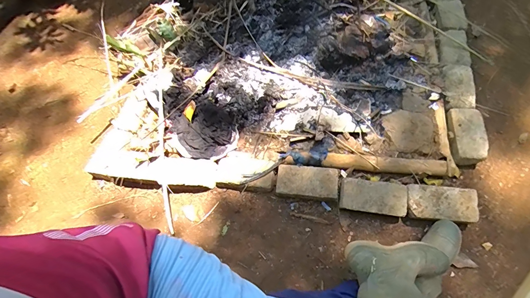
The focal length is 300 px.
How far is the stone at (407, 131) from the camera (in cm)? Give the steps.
Edges: (382, 126), (434, 126)
Real size ≈ 19.1 cm
Size in the image = 434 − 382 = 52 px
Distance from the camera = focal length × real size ÷ size in the image = 300 × 19.1 ÷ 52 = 110.2 cm
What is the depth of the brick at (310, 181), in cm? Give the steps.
Edges: (276, 180), (338, 185)
Real size ≈ 22.1 cm
Size in the image = √((338 − 276)² + (185 − 180)²) = 62 px
Distance from the camera = focal length × real size ÷ size in the image = 300 × 22.1 ÷ 62 = 106.9 cm
